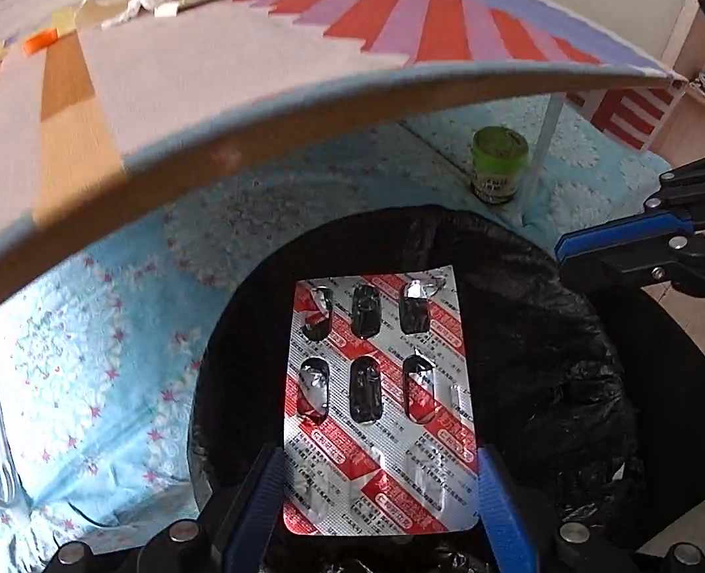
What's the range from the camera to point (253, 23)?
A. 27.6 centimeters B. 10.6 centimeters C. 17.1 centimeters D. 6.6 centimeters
C
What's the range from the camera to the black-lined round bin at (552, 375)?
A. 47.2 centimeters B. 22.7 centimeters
B
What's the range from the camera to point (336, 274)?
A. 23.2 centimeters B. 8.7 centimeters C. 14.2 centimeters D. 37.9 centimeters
A
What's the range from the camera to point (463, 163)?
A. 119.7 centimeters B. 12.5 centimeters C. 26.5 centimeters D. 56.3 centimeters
D
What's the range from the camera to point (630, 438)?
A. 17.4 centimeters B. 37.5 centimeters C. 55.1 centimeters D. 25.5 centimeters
A
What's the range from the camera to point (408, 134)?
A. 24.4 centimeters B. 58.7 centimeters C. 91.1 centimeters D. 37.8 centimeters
B
